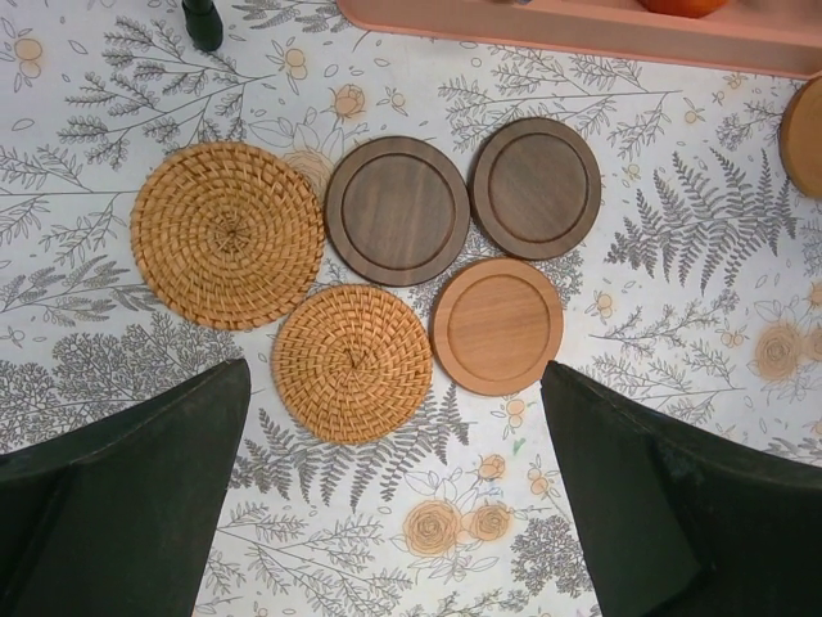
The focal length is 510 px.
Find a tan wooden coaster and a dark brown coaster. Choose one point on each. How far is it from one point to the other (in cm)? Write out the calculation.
Tan wooden coaster: at (497, 314), depth ≈ 32.4 cm
Dark brown coaster: at (398, 211), depth ≈ 30.4 cm
Difference across the image ≈ 8.9 cm
Depth difference = 32.4 - 30.4 = 2.0 cm
Total distance = √(difference across the image² + depth difference²) = √(8.9² + 2.0²) = 9.1 cm
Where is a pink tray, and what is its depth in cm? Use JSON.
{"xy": [772, 37], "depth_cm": 30.6}
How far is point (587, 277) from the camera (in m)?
0.339
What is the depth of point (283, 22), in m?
0.286
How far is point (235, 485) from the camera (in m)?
0.309
